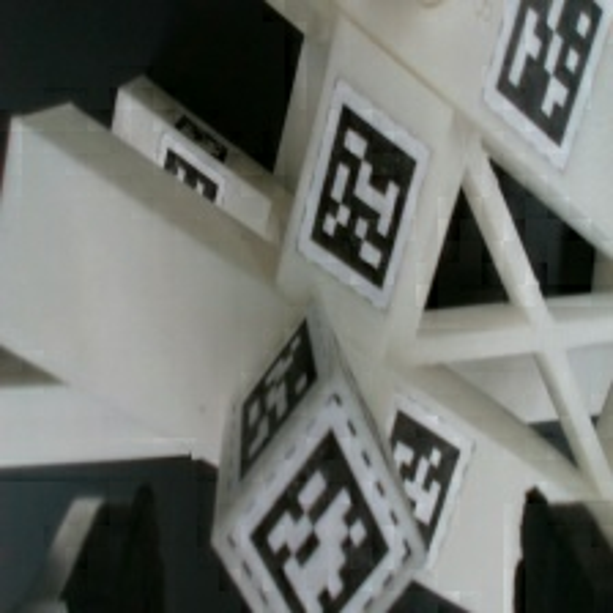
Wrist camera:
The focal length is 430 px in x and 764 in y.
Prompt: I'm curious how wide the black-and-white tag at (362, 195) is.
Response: 2.5 cm

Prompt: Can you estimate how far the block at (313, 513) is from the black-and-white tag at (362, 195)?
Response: 4.5 cm

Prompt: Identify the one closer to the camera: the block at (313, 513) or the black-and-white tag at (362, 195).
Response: the block

